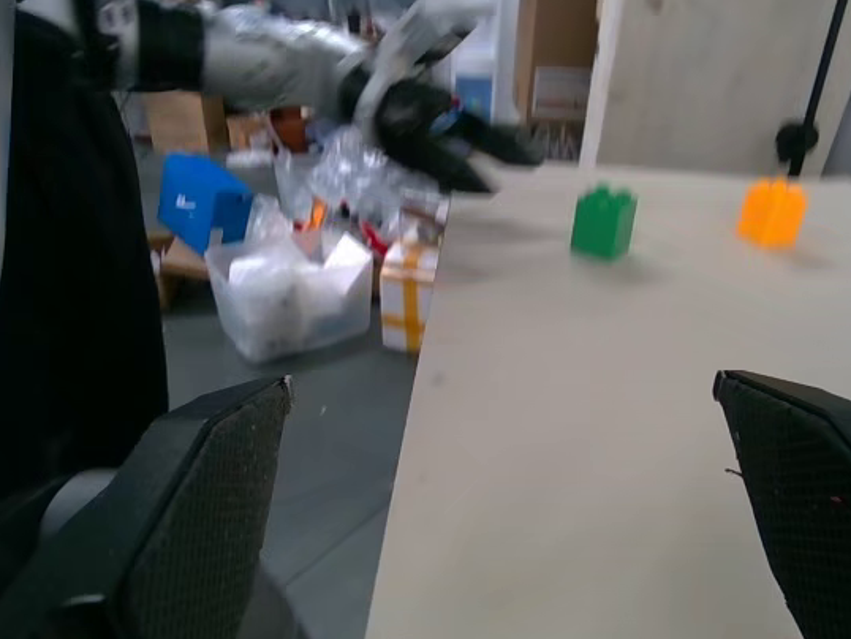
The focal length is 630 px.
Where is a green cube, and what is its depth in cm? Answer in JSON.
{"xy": [603, 225], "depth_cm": 42.0}
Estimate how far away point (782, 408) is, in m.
0.084
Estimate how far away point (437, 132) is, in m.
0.425
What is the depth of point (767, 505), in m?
0.089
